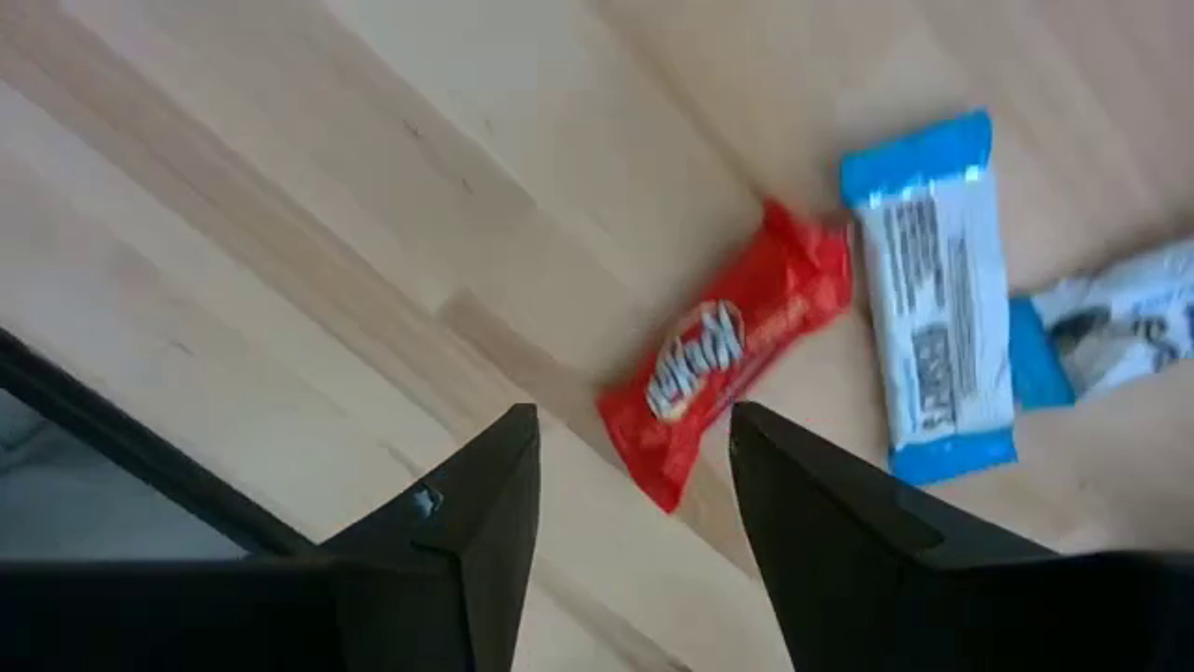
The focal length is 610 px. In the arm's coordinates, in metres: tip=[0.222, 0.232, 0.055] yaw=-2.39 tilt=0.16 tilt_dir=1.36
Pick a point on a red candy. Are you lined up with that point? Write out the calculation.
Red candy: pixel (777, 292)
Where the gripper would land: (664, 307)
Gap right in the picture ≈ 0.025 m
Gap up in the picture ≈ 0.012 m
Picture right, in the arm's axes = (cos(yaw), sin(yaw)) = (cos(-2.39), sin(-2.39)) = (-0.731, -0.683)
Picture up, in the arm's axes = (-sin(yaw), cos(yaw)) = (0.683, -0.731)
Move = gap right × picture right + gap up × picture up = 0.025 × (-0.731, -0.683) + 0.012 × (0.683, -0.731) = (-0.010, -0.026) m
New position = tip + move = (0.222, 0.232) + (-0.010, -0.026) = (0.212, 0.206) m
Distance to move = √((-0.010)² + (-0.026)²) = 0.028 m
Lined up (within 0.02 m)? 0.028 ≥ 0.02, so no
